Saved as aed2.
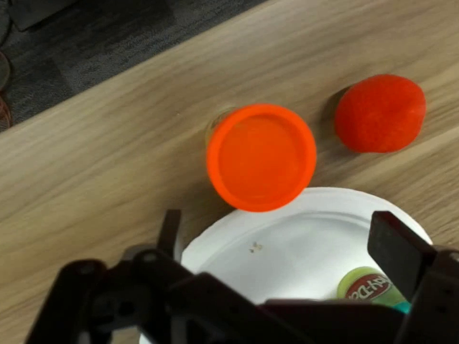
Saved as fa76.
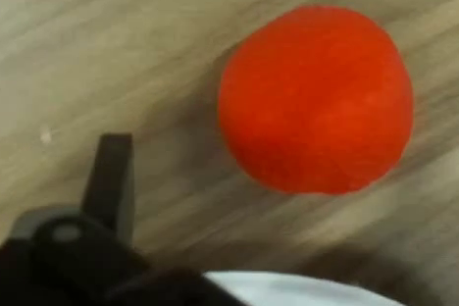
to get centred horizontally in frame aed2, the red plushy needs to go left.
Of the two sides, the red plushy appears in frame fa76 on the right.
